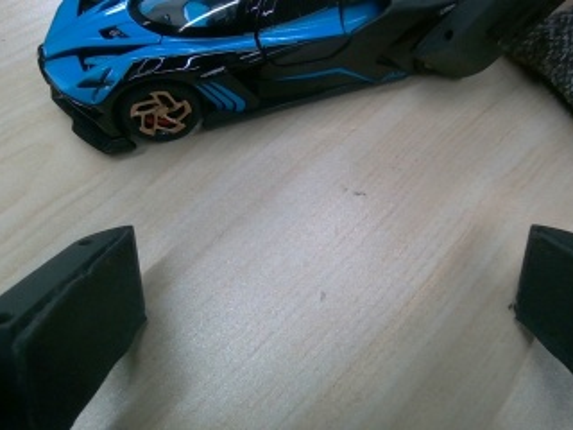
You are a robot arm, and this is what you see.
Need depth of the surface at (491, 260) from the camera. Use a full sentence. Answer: Looking through the camera, the surface at (491, 260) is about 4.1 inches away.
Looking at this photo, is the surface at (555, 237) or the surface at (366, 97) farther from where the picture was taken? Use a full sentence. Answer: From the camera's viewpoint, the farther of the surface at (555, 237) and the surface at (366, 97) is the surface at (366, 97).
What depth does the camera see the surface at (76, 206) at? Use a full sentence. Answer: The depth at the surface at (76, 206) is 4.3 inches.
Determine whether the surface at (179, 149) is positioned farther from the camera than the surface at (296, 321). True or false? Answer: true
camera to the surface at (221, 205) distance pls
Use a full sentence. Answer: The depth of the surface at (221, 205) is 4.3 inches.
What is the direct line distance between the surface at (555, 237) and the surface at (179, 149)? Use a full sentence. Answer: Taking depth into account, the surface at (555, 237) and the surface at (179, 149) are 3.9 inches apart.
